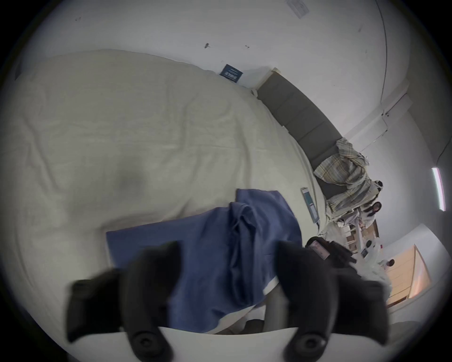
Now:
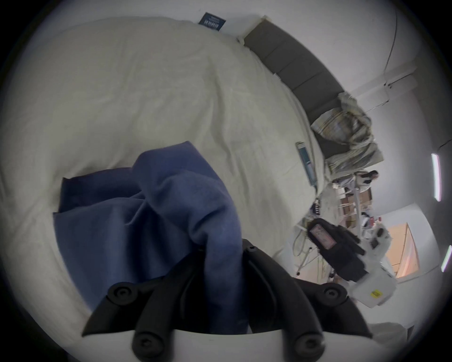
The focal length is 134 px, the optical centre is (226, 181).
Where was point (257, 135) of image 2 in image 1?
[272, 185]
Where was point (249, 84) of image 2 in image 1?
[265, 141]
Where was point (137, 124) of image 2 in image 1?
[198, 173]
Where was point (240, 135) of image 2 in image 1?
[261, 185]
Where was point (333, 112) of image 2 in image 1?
[332, 158]
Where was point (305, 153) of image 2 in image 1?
[309, 196]
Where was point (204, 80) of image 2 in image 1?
[235, 140]
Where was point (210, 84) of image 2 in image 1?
[240, 144]
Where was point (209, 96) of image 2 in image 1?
[240, 155]
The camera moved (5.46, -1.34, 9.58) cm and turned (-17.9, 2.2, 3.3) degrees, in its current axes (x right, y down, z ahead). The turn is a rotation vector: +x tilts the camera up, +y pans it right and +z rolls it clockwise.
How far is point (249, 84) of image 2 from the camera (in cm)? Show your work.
Same point in image 1: (265, 141)
Lens distortion: too large to triangulate
Estimated depth ≈ 36.2 cm
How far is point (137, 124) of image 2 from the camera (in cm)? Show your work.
Same point in image 1: (198, 173)
Lens distortion: too large to triangulate
Estimated depth ≈ 15.0 cm
